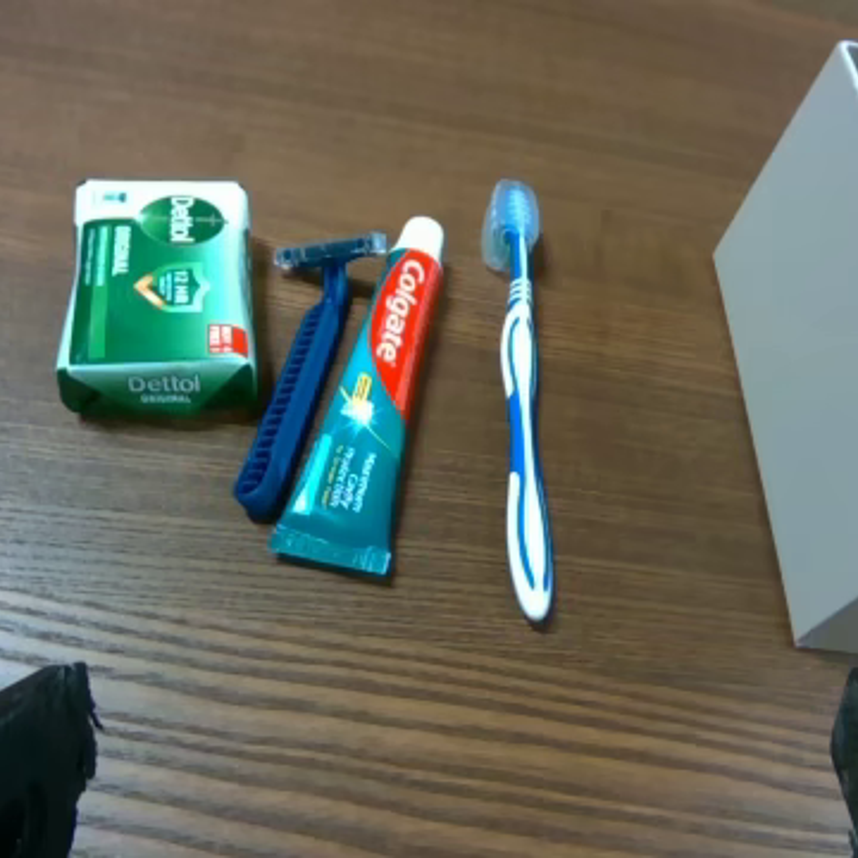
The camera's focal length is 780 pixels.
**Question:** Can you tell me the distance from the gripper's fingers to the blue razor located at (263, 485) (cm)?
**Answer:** 14.7 centimeters

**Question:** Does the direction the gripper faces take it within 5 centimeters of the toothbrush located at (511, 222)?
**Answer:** Yes

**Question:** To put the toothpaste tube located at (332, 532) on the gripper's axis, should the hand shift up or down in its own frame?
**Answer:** Down

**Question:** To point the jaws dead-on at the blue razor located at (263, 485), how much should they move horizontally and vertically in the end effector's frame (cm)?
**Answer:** Left: 6.0 centimeters, then down: 4.2 centimeters

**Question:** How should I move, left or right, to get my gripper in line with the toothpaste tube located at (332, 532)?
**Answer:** Left

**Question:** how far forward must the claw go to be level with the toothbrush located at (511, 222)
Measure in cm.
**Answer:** 23.9 centimeters

